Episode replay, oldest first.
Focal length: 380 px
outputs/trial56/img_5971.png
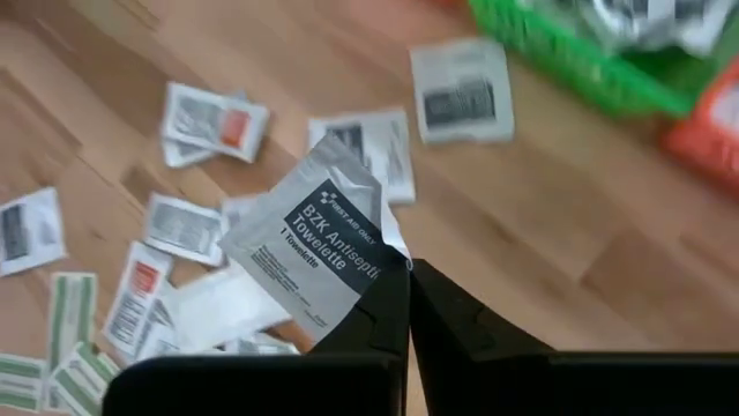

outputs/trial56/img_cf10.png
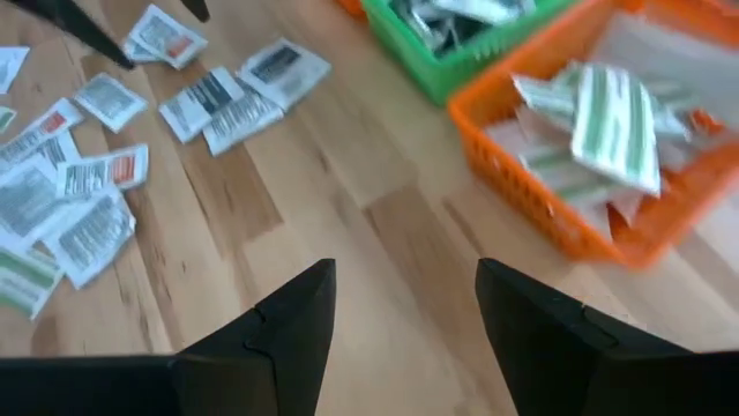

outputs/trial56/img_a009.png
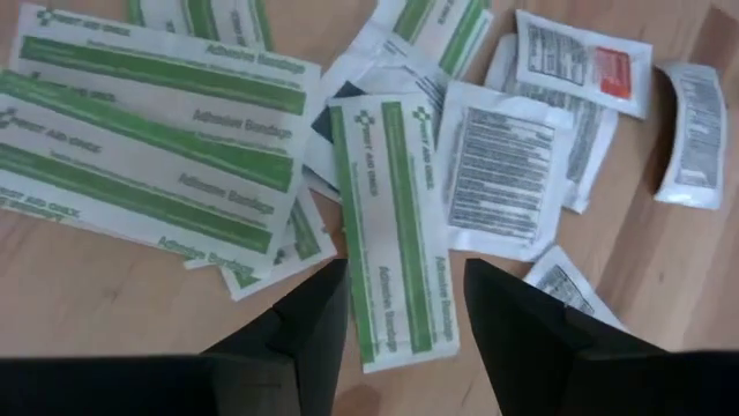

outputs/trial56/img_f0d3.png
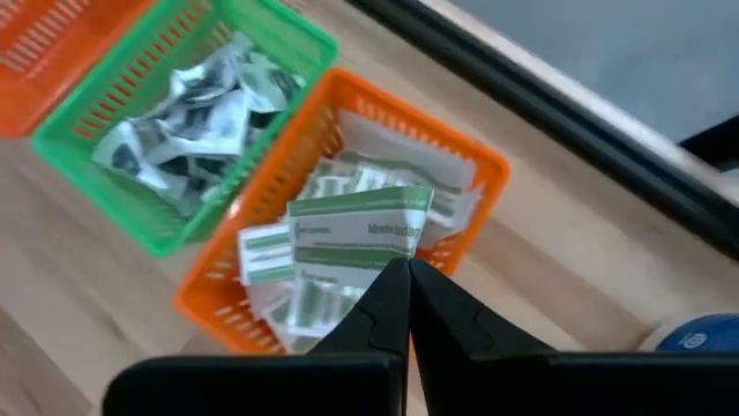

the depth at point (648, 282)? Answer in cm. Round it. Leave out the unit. 22
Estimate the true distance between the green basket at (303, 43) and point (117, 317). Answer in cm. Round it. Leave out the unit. 21
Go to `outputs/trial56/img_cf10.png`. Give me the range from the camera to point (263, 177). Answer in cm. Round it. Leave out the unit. 25
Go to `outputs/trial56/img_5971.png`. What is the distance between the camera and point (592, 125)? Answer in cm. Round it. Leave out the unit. 19
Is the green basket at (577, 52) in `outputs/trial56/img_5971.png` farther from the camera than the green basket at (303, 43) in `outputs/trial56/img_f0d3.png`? No.
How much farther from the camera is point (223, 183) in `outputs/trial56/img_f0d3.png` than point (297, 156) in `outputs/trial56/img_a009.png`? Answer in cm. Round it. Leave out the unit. 8
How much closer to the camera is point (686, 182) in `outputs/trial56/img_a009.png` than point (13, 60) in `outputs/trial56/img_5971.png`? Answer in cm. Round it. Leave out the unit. 12
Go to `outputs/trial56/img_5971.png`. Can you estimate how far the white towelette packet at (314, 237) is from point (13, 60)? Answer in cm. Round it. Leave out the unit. 31
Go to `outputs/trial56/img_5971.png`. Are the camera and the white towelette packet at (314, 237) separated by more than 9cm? Yes.
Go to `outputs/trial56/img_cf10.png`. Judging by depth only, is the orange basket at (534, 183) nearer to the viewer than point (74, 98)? Yes.
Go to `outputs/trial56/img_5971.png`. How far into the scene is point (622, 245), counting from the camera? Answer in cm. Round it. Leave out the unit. 18
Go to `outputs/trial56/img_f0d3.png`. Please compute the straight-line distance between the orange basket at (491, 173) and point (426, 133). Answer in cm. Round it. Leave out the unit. 4
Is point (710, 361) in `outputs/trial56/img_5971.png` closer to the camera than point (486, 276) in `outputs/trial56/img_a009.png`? Yes.
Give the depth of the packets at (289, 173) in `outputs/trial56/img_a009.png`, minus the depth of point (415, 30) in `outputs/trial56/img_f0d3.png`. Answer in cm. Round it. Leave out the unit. -14
